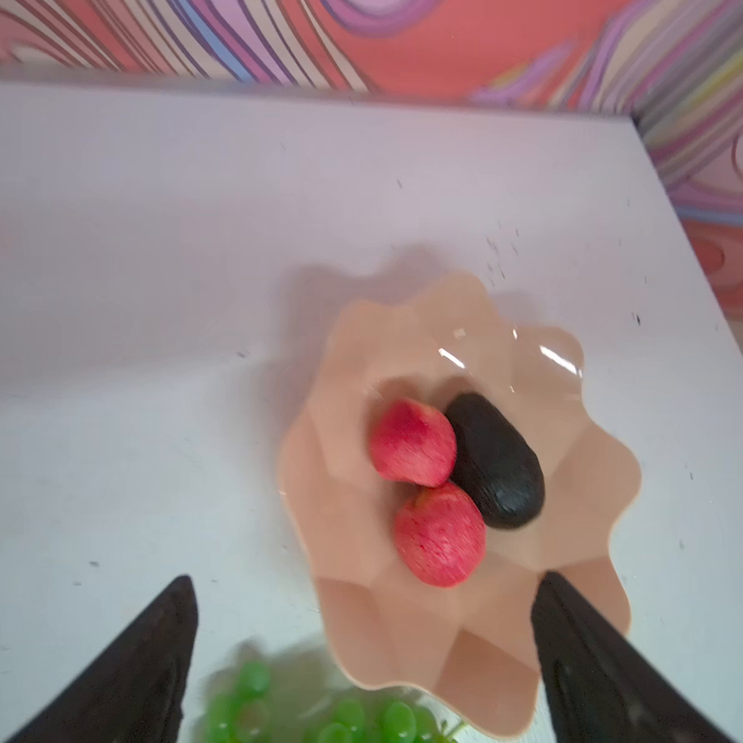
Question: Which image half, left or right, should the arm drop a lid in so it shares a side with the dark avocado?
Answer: Right

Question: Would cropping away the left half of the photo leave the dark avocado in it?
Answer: Yes

